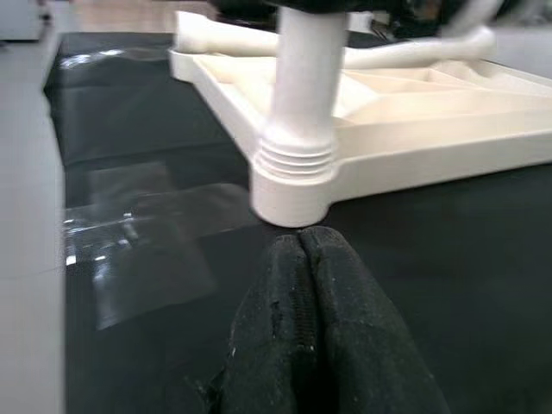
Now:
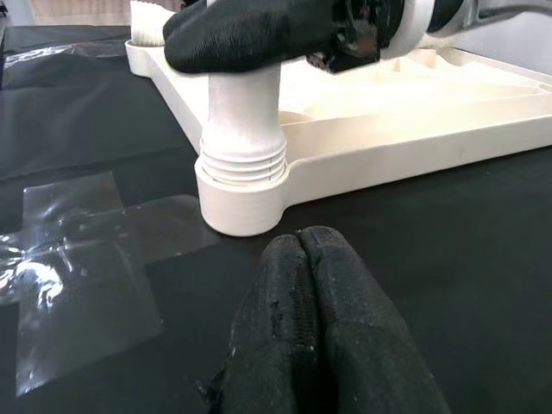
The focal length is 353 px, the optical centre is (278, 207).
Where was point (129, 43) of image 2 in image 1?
[174, 50]
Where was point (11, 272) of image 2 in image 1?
[85, 237]
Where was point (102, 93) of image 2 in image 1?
[150, 93]
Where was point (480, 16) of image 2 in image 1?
moved
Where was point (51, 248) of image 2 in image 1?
[116, 220]
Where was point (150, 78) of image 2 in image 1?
[192, 83]
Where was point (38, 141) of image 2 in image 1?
[97, 132]
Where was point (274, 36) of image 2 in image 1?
moved
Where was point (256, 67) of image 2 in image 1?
moved
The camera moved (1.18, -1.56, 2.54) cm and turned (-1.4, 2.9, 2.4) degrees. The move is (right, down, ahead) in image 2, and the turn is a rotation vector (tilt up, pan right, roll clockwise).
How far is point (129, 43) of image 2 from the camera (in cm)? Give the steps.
In image 1: (174, 50)
Lens distortion: small
Corrected for the turn = (174, 50) rotated by (1.4, -2.9, -2.4) degrees = (146, 42)
Disparity in x = 146 - 129 = 17 px
Pixels from centre = 146 - 278 = -132 px
Depth = (focal length × move right - pixels from centre × move ahead) / disparity = (353 × 1.18 - (-132) × 2.54) / 17 = (416.54 - (-335.28)) / 17 = 751.82 / 17 = 44.2 cm
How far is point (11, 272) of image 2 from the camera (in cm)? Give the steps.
In image 1: (85, 237)
Lens distortion: small
Corrected for the turn = (85, 237) rotated by (1.4, -2.9, -2.4) degrees = (63, 238)
Disparity in x = 63 - 11 = 52 px
Pixels from centre = 63 - 278 = -215 px
Depth = (focal length × move right - pixels from centre × move ahead) / disparity = (353 × 1.18 - (-215) × 2.54) / 52 = (416.54 - (-546.1)) / 52 = 962.64 / 52 = 18.5 cm
